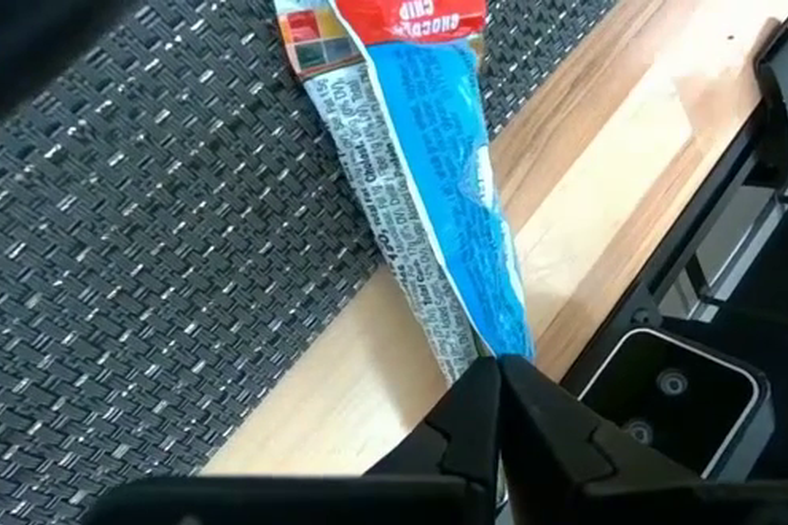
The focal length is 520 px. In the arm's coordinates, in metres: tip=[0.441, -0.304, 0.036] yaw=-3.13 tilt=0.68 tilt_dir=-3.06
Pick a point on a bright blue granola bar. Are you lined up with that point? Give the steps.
Bright blue granola bar: at (443, 207)
Going straight down, the gripper lands at: (413, 335)
Gap right in the picture ≈ -0.004 m
Gap up in the picture ≈ 0.035 m
Picture right, in the arm's axes = (cos(yaw), sin(yaw)) = (cos(-3.13), sin(-3.13)) = (-1.000, -0.012)
Picture up, in the arm's axes = (-sin(yaw), cos(yaw)) = (0.012, -1.000)
Move = gap right × picture right + gap up × picture up = -0.004 × (-1.000, -0.012) + 0.035 × (0.012, -1.000) = (0.004, -0.035) m
New position = tip + move = (0.441, -0.304) + (0.004, -0.035) = (0.445, -0.339) m
Distance to move = √(0.004² + (-0.035)²) = 0.035 m
Lined up (within 0.02 m)? 0.035 ≥ 0.02, so no
